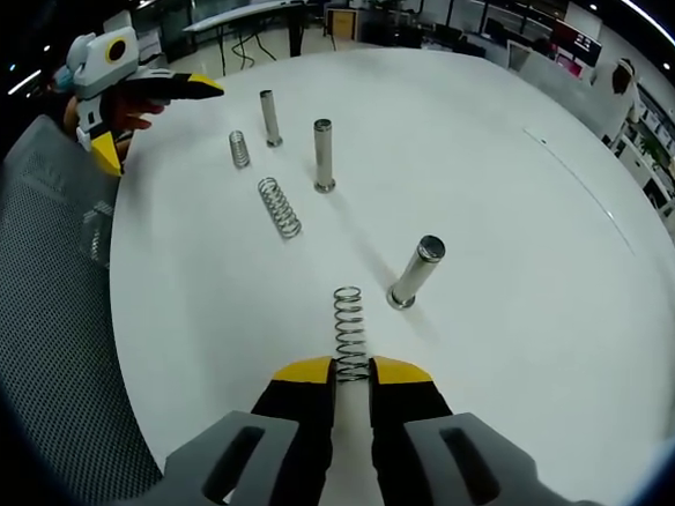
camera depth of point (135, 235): 16.9 cm.
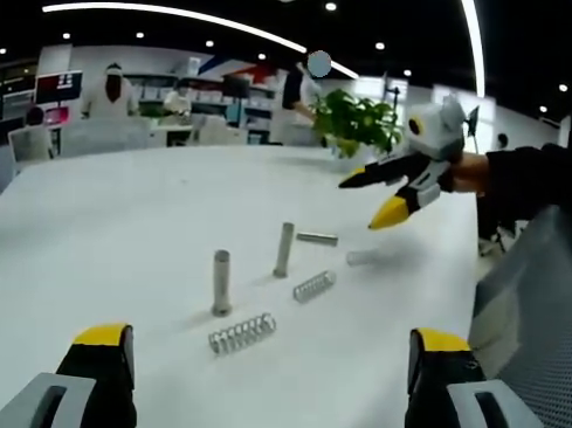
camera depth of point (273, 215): 42.1 cm.
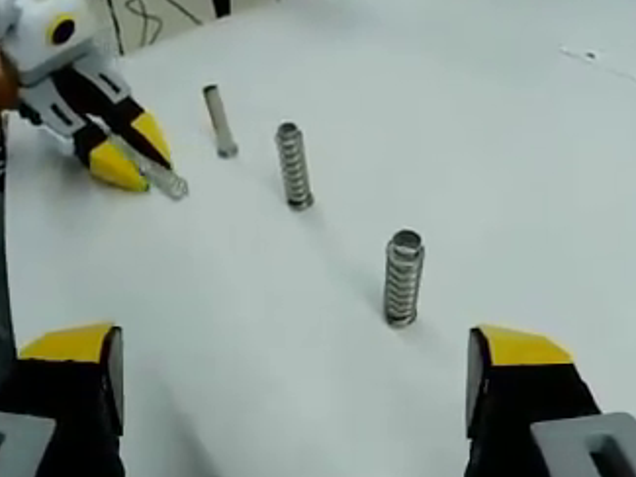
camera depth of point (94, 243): 26.1 cm.
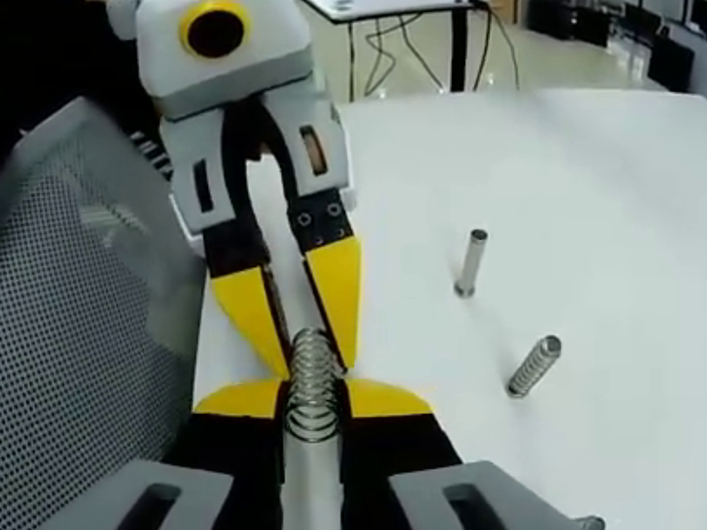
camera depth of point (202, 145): 14.9 cm.
